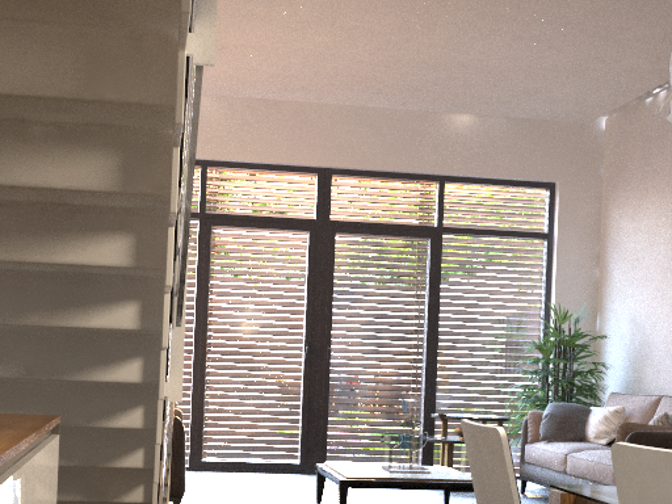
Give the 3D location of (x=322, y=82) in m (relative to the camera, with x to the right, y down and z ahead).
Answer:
(-0.12, -1.42, 9.96)

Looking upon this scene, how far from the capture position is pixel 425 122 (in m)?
11.2

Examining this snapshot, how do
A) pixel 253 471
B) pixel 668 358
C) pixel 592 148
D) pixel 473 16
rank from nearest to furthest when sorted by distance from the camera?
pixel 473 16, pixel 668 358, pixel 253 471, pixel 592 148

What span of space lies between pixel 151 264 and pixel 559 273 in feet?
27.8

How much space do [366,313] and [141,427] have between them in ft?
23.4

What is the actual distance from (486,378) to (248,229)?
2.72 metres

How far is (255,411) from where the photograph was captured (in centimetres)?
1092

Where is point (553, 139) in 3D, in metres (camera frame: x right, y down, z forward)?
(2.10, -1.07, 11.43)

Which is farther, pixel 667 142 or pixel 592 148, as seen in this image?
pixel 592 148

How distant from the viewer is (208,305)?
10861 mm

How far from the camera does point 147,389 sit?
4.14 m

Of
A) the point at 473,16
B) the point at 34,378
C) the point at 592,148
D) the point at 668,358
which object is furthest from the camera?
the point at 592,148

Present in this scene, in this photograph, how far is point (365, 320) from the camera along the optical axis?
11.2 m

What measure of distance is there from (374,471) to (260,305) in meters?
3.27

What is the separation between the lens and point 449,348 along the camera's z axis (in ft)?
37.0

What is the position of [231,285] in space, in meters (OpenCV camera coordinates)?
(-0.99, 0.32, 10.99)

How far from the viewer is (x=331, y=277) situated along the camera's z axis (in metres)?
11.1

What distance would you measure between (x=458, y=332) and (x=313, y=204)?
188cm

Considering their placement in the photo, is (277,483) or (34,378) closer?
(34,378)

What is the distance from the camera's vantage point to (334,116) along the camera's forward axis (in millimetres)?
11108

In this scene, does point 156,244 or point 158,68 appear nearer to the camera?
point 158,68

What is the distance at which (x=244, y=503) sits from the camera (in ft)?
27.6

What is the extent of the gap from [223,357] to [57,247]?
25.3ft
